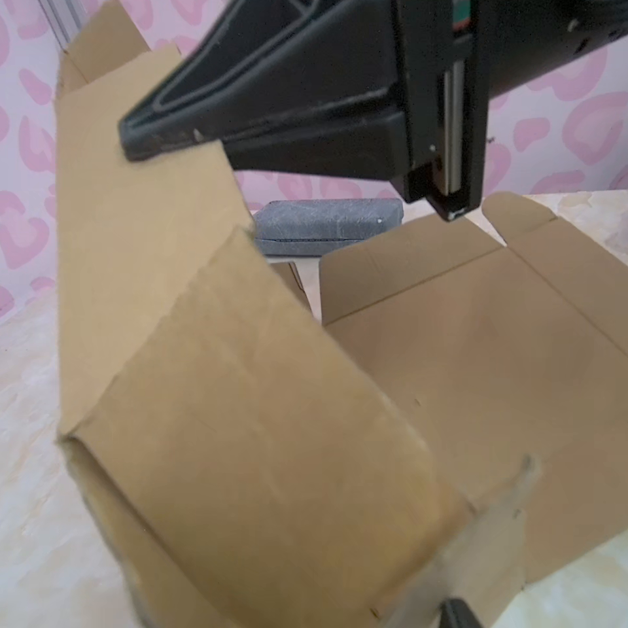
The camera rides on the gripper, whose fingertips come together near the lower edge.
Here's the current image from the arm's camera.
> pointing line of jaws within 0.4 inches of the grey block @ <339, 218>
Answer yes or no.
no
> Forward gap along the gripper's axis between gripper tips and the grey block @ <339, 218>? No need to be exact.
38 centimetres forward.
